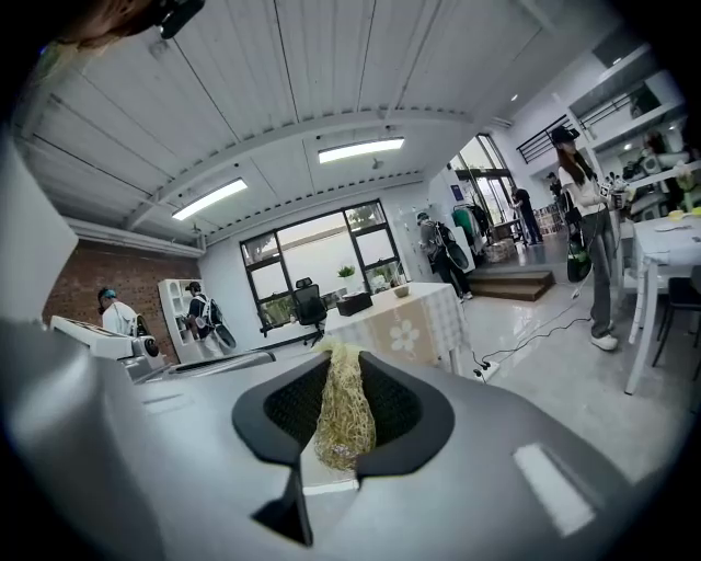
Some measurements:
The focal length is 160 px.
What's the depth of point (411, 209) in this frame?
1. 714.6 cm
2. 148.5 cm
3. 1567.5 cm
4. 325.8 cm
4. 325.8 cm
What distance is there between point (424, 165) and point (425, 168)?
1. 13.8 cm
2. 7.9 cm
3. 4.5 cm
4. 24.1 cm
2. 7.9 cm
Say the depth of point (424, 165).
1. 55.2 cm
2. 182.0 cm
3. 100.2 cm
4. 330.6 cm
4. 330.6 cm
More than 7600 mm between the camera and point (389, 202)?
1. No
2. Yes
1. No
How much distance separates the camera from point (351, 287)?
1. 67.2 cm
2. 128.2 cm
2. 128.2 cm
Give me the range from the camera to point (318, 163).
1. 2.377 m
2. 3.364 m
1. 2.377 m
